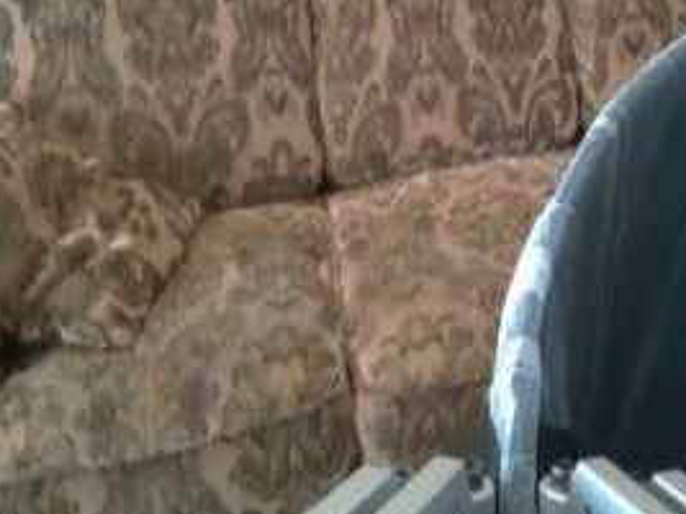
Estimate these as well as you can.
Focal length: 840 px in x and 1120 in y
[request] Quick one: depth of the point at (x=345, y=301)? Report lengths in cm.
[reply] 137 centimetres
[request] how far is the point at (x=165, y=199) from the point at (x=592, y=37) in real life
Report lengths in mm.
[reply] 883 millimetres
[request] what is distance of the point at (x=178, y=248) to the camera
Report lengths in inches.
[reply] 59 inches
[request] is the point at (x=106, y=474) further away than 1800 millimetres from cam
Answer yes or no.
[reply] no
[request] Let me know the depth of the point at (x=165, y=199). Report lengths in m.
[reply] 1.57 metres
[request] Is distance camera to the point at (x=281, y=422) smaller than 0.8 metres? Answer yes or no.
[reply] no
